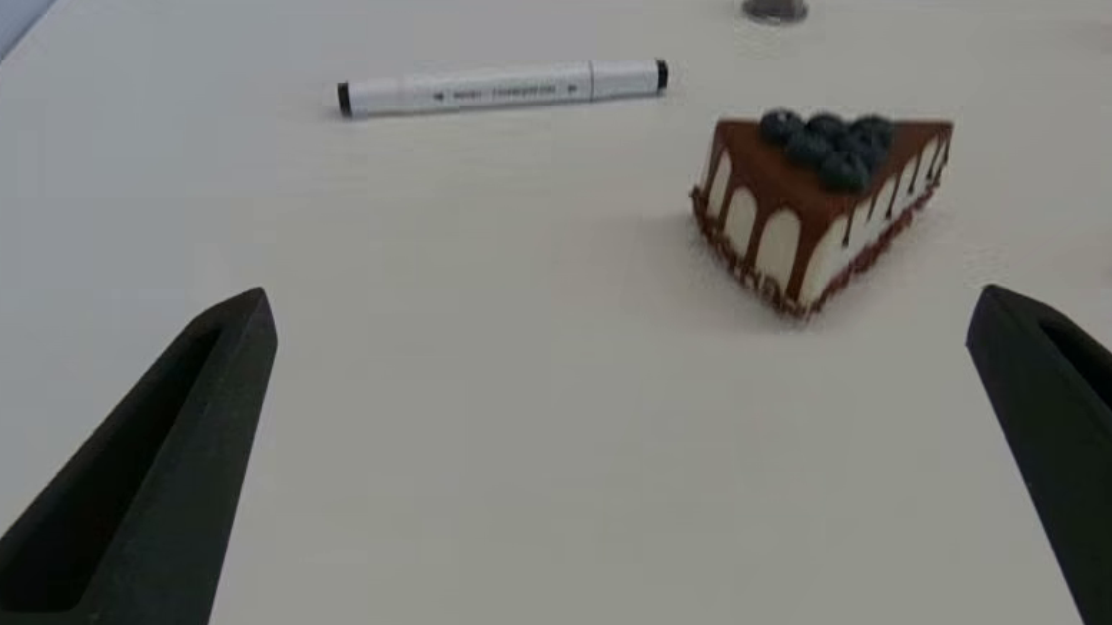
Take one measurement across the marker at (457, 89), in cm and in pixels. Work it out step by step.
Actual span ≈ 15.2 cm
Opposite edges: (338, 97), (668, 76)
Apparent span = √((668 − 338)² + (97 − 76)²) = 331 px
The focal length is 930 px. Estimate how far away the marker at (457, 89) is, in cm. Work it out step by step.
Distance = focal length × actual span / apparent span = 930 × 15.2 / 331 = 42.7 cm
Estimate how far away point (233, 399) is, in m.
0.106
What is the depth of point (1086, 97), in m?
0.438
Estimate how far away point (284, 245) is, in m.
0.357
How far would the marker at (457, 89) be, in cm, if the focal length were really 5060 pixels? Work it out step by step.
Distance = focal length × actual span / apparent span = 5060 × 15.2 / 331 = 232.4 cm
